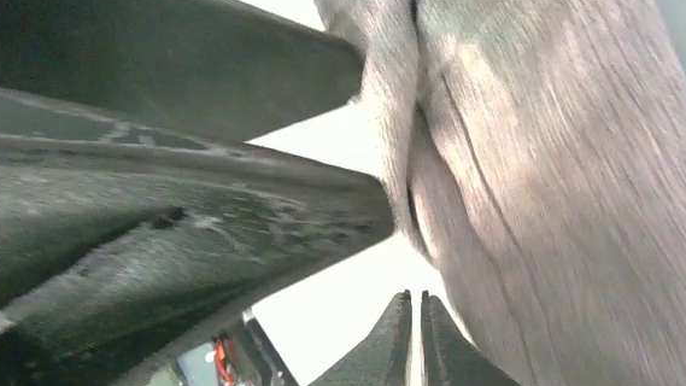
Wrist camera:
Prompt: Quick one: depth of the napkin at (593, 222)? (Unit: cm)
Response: about 10.8 cm

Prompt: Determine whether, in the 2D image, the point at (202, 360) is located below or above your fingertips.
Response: below

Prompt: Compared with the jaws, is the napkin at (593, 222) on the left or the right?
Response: right

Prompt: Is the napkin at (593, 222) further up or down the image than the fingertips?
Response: up

